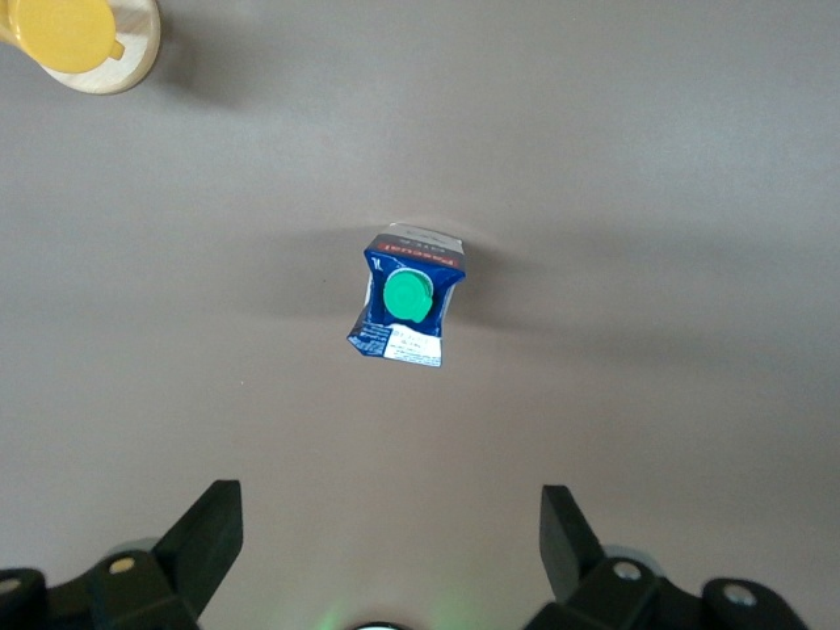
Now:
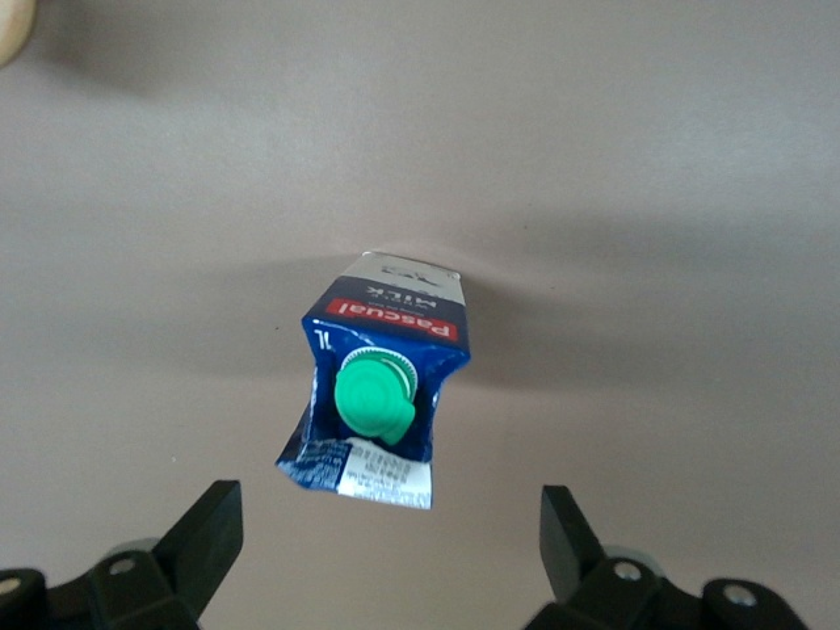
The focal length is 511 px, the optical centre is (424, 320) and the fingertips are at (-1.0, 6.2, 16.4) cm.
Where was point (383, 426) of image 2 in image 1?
[412, 312]
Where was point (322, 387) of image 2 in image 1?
[375, 291]
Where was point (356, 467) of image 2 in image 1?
[395, 342]
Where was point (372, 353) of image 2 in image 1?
[406, 271]
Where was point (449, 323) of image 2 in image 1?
[453, 259]
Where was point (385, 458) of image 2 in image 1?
[412, 336]
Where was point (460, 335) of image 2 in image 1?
[459, 264]
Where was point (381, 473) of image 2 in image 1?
[410, 344]
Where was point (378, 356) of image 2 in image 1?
[410, 273]
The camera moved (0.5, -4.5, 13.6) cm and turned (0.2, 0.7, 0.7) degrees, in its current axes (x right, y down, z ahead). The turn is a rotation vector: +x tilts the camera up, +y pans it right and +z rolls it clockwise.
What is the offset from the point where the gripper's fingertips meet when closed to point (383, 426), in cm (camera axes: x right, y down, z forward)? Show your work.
Match in image 1: (412, 312)
Lens distortion: small
With the camera's turn undone = (412, 312) rotated by (-0.2, -0.7, -0.7) degrees = (406, 314)
Disparity in y = 314 − 426 = -112 px
Pixels from centre = 314 − 320 = -6 px
Depth = (focal length × move down − pixels from centre × move ahead) ÷ disparity = (511 × (-4.5) − (-6) × 13.6) ÷ (-112) = (-2299.5 − (-81.6)) ÷ (-112) = -2217.9 ÷ (-112) = 19.8 cm
Right of the camera = (x − centre x) × depth ÷ focal length = (383 − 424) × 19.8 ÷ 511 = -1.6 cm
Down from the camera = (y − centre y) × depth ÷ focal length = (426 − 320) × 19.8 ÷ 511 = 4.1 cm
From the fingertips = (right, down, depth) − fingertips = (-1.6, 4.1, 19.8) − (-1.0, 6.2, 16.4) = (-0.6, -2.1, 3.4) cm
Between the fingers? no
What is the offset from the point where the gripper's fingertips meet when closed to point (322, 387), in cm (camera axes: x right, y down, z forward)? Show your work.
Match in image 1: (375, 291)
Lens distortion: small
With the camera's turn undone = (375, 291) rotated by (-0.2, -0.7, -0.7) degrees = (368, 293)
Disparity in y = 293 − 387 = -94 px
Pixels from centre = 293 − 320 = -27 px
Depth = (focal length × move down − pixels from centre × move ahead) ÷ disparity = (511 × (-4.5) − (-27) × 13.6) ÷ (-94) = (-2299.5 − (-367.2)) ÷ (-94) = -1932.3 ÷ (-94) = 20.6 cm
Right of the camera = (x − centre x) × depth ÷ focal length = (322 − 424) × 20.6 ÷ 511 = -4.1 cm
Down from the camera = (y − centre y) × depth ÷ focal length = (387 − 320) × 20.6 ÷ 511 = 2.7 cm
From the fingertips = (right, down, depth) − fingertips = (-4.1, 2.7, 20.6) − (-1.0, 6.2, 16.4) = (-3.1, -3.5, 4.2) cm
Between the fingers? no
